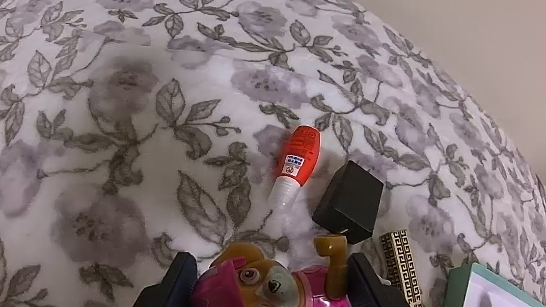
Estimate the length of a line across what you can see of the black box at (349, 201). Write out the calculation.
True size: about 4.4 cm
Endpoints: (326, 189), (376, 216)
Size in pixels = sqrt((376 - 326)^2 + (216 - 189)^2) = 57 px
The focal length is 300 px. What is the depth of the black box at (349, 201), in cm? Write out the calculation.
Distance from the camera = focal length * true size / size in pixels = 300 * 4.4 / 57 = 23.2 cm
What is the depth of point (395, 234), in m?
0.230
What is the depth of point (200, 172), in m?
0.220
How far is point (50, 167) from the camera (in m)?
0.183
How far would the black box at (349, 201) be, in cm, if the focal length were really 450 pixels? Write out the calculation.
Distance from the camera = focal length * true size / size in pixels = 450 * 4.4 / 57 = 34.7 cm
